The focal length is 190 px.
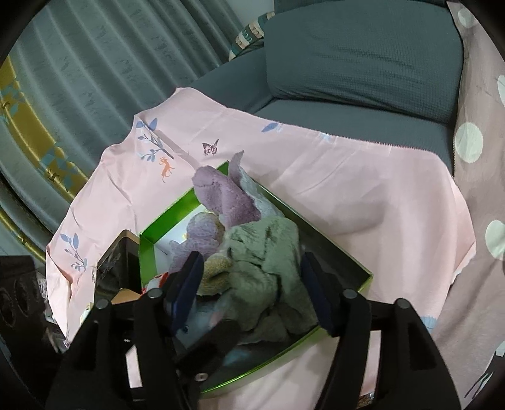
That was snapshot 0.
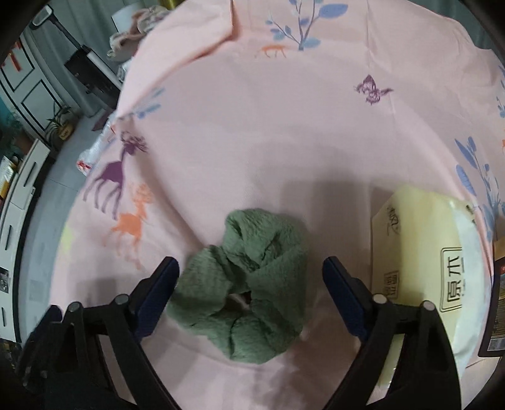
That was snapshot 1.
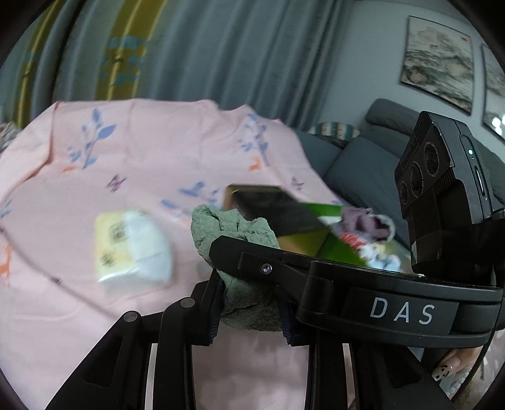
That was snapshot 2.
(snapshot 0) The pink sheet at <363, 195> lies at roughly 24.2 cm from the camera.
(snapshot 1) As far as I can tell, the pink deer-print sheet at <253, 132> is 18.5 cm from the camera.
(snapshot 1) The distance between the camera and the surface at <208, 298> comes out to 9.8 cm.
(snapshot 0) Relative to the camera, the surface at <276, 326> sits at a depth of 11.9 cm.
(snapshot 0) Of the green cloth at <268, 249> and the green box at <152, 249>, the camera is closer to the green cloth.
